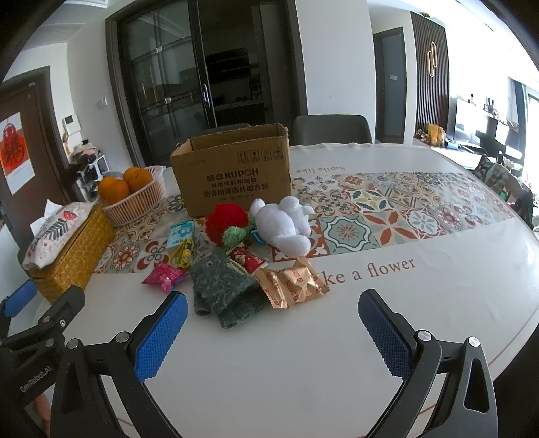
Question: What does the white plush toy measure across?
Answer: It measures about 9.1 centimetres.

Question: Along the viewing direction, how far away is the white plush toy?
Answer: I'd say 31.5 centimetres.

